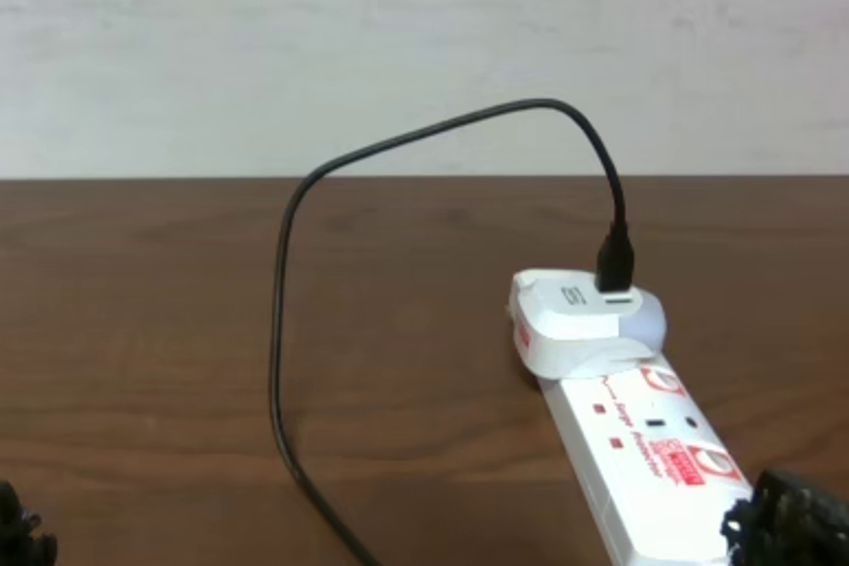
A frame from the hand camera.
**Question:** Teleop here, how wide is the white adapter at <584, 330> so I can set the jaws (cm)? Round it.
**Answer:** Best guess: 7 centimetres.

